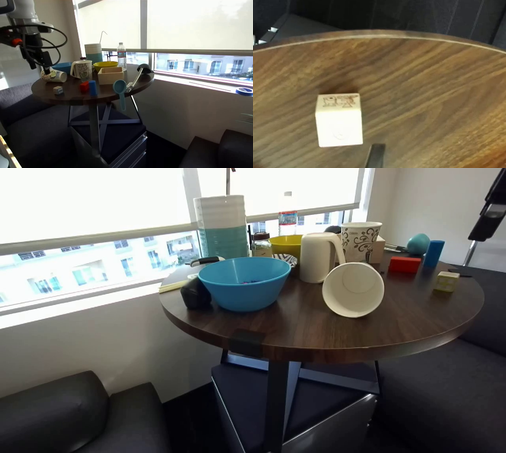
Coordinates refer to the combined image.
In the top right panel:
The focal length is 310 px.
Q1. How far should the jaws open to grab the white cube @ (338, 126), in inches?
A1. approx. 1.2 in

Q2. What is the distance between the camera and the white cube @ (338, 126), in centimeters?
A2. approx. 21.8 cm

